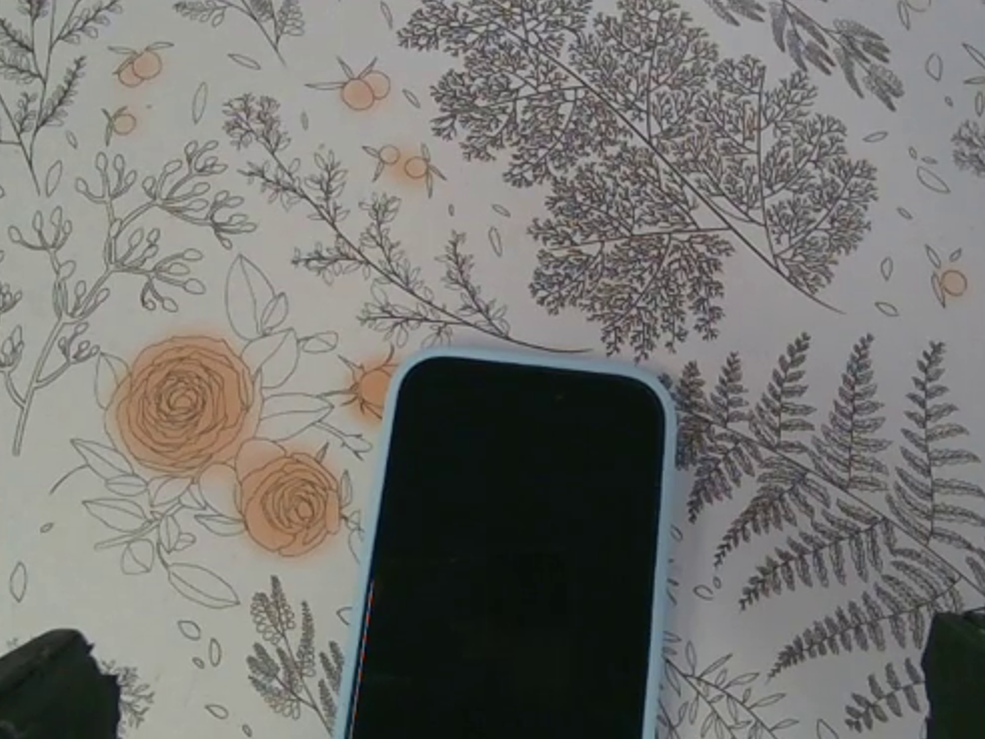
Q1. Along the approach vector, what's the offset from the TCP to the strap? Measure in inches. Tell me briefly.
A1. No strap in view, so I can't say.

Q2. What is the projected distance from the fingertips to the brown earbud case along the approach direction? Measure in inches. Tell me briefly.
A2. I can't see the brown earbud case here.

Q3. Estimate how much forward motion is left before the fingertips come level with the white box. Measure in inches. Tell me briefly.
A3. I can't see the white box here.

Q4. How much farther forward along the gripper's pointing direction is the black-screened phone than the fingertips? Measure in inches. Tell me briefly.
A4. 4.0 inches.

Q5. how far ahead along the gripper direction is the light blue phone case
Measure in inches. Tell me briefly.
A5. Roughly 5.3 inches ahead of the tips.

